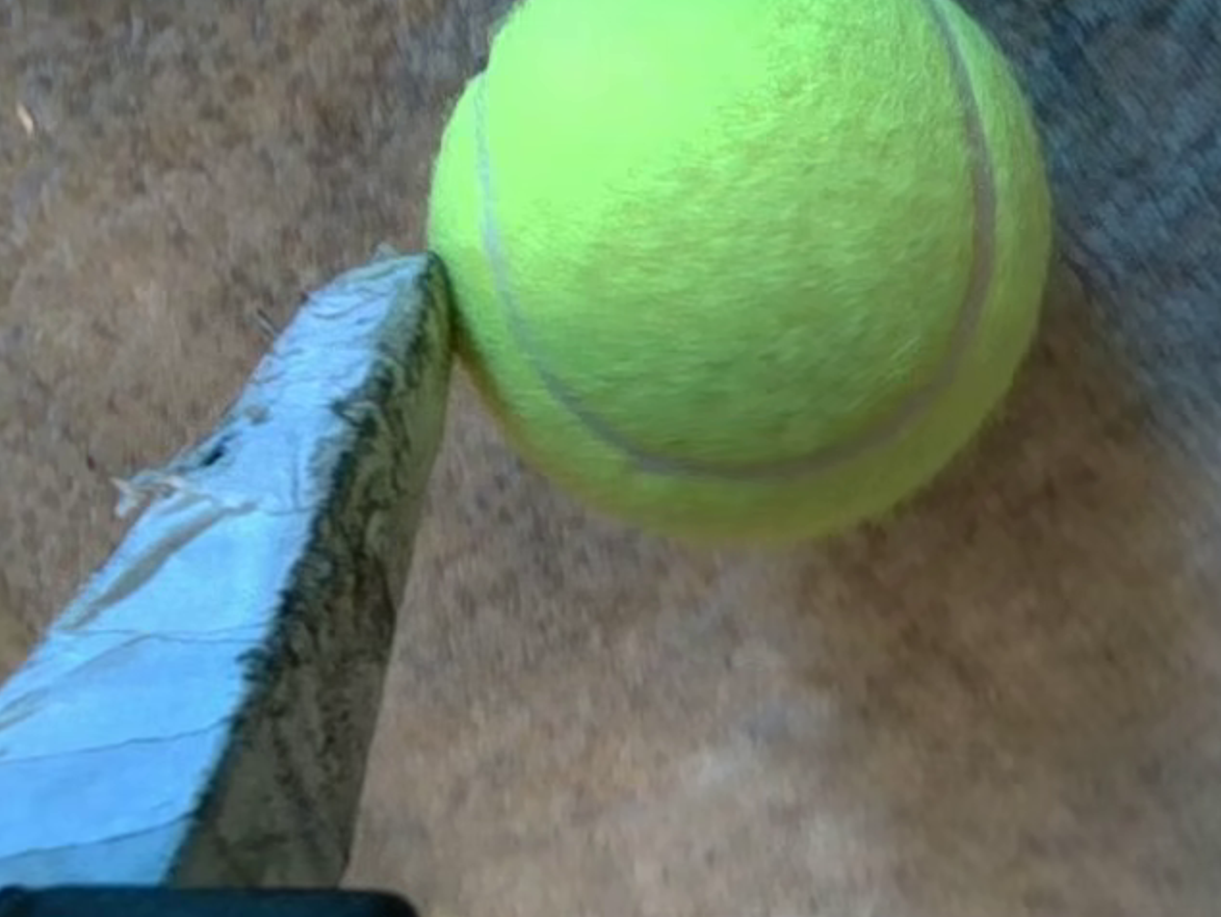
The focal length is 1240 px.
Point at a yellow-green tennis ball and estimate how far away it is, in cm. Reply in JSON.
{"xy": [744, 182], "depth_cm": 10.7}
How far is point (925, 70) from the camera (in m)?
0.110
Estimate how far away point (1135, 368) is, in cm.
16.9
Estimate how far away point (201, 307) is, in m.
0.187
